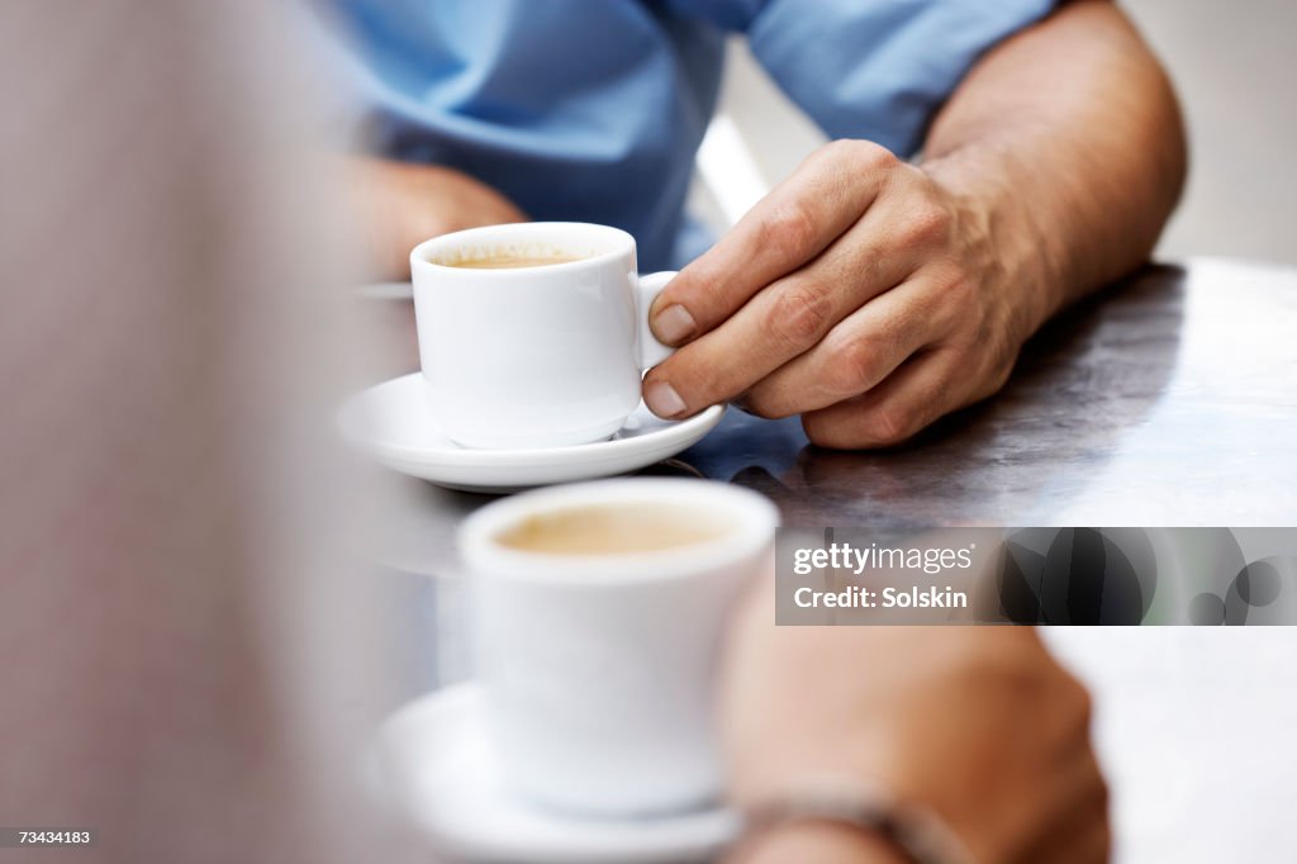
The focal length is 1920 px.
Can you tell how much farther the camera is from the white saucer @ [503, 471] than from the white espresso cup @ [611, 640] (m)? Tell me briefly.

By about 0.150 meters.

Does the surface at [1286, 532] fall at a range of less than 0.2 meters from the camera?

No.

What's the depth to the surface at [252, 22] (m)? Answer in a sentence.

I'd say 0.280 meters.

In this photo, does the surface at [617, 631] lie less than 1 meter from the point the shot was taken from?

Yes.

So how far is the white espresso cup @ [611, 640] from the white saucer @ [503, 471] (m)? Tell me briefly.

Around 0.157 meters.

Find out if the surface at [854, 705] is farther than 0.2 meters from the camera

Yes.

For the log: distance between the surface at [1286, 532] and the surface at [854, 705] (m)? Tell me briefly.

Roughly 0.188 meters in a straight line.

